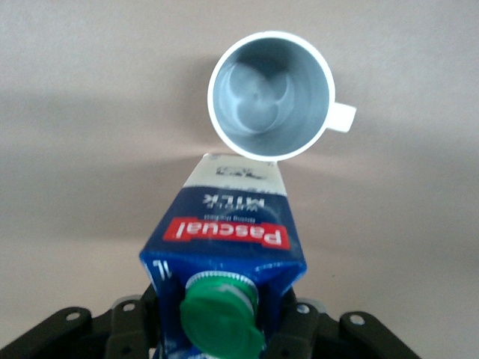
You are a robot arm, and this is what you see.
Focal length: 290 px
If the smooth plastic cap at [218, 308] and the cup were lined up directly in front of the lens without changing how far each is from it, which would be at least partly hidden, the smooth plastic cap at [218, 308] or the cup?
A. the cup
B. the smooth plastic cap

A

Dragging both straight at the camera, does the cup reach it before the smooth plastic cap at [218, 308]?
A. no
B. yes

A

